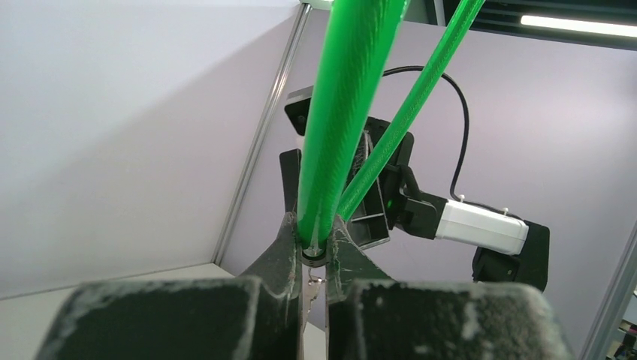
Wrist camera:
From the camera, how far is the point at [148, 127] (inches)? roughly 29.9 inches
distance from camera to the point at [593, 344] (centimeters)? roughly 70.5 centimeters
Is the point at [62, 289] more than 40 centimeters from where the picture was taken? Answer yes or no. yes
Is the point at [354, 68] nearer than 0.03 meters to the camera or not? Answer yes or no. no
